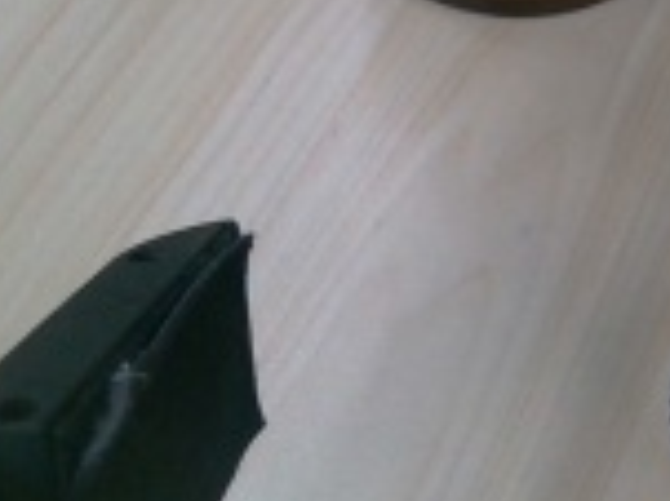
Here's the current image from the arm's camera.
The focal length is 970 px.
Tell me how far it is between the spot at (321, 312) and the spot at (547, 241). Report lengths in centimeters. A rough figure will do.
6 centimetres
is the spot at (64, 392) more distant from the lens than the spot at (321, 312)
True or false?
False
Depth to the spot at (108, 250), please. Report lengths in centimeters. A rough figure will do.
25 centimetres
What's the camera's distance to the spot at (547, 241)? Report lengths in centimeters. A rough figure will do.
23 centimetres
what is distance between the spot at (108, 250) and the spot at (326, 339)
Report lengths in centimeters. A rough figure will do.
6 centimetres
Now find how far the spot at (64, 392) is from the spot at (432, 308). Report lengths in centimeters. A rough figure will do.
17 centimetres
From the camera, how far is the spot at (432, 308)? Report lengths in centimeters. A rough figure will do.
23 centimetres
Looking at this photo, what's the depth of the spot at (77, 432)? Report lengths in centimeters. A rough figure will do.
7 centimetres
